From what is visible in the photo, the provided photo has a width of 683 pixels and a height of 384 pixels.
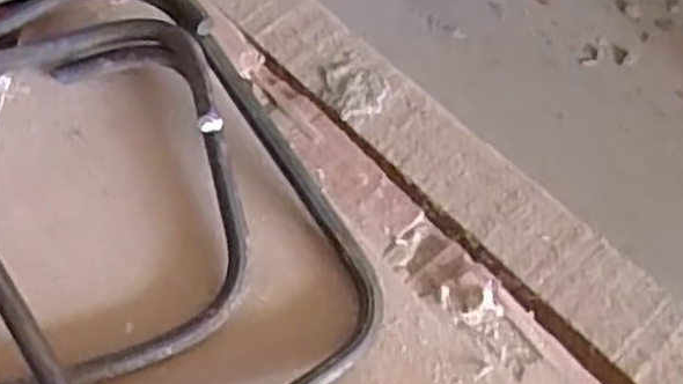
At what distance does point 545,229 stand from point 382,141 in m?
0.066

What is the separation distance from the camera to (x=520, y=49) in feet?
5.360

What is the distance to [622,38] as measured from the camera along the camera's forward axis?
165.4 centimetres

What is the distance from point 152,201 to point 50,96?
0.187ft

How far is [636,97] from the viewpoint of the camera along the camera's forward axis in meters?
1.583

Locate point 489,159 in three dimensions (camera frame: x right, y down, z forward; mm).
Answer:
(53, -12, 328)

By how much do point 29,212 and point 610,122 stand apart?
1.393 metres

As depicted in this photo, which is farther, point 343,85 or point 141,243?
point 343,85

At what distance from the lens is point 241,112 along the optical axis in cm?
29.4

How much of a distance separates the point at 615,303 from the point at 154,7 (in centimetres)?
18.3

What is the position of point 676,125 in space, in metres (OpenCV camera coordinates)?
(0.565, -0.113, 1.536)

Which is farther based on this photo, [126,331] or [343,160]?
[343,160]

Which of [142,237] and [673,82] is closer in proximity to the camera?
[142,237]

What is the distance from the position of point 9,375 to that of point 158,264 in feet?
0.174

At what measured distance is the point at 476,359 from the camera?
0.898 ft

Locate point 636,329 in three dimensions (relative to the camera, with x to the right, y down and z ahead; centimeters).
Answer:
(9.5, 4.4, 29.6)

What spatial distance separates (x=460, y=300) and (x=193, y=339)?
0.269 ft

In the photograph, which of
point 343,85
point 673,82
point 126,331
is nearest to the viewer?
point 126,331

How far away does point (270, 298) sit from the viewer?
0.277m

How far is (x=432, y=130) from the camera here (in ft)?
1.104

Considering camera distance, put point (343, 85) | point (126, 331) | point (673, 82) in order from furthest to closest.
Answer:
1. point (673, 82)
2. point (343, 85)
3. point (126, 331)

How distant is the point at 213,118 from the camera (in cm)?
27.2

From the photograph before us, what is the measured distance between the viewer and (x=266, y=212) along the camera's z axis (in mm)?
288
